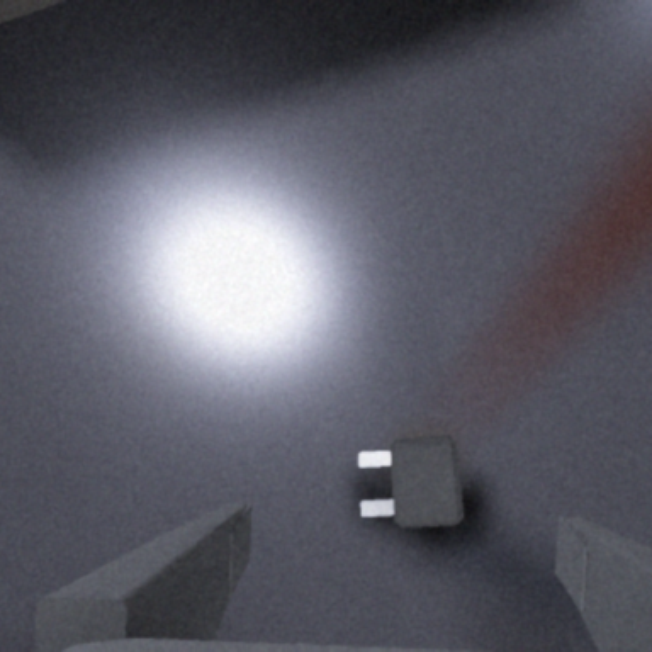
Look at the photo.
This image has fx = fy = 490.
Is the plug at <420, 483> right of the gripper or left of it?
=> Right
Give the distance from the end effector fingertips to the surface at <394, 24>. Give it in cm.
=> ~31 cm
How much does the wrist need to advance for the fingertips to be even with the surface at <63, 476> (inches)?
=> ~5 in
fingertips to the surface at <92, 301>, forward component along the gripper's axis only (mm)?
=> ~154 mm
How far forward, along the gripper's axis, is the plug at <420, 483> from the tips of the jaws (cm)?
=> ~9 cm
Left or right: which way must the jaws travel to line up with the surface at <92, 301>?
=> Left
